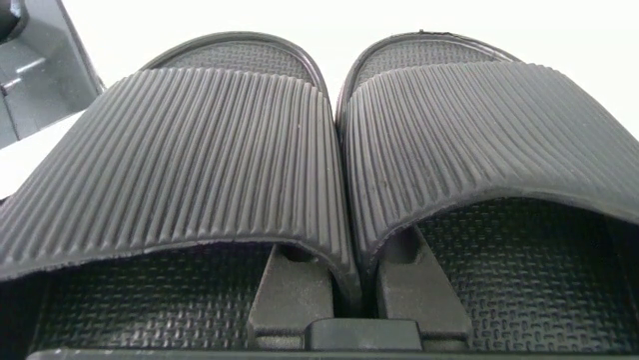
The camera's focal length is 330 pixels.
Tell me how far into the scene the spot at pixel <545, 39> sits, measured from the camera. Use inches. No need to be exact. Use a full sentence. From the lens, the spot at pixel <545, 39> is about 20 inches away.
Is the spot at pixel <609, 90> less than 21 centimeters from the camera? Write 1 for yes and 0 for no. 0
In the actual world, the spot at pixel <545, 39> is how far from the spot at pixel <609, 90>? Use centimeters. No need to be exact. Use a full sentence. From the spot at pixel <545, 39> to the spot at pixel <609, 90> it is 12 centimeters.
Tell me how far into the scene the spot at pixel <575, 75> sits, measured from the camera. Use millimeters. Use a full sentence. The distance between the lens and the spot at pixel <575, 75> is 474 millimeters.
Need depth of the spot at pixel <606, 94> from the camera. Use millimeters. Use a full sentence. The distance between the lens and the spot at pixel <606, 94> is 458 millimeters.
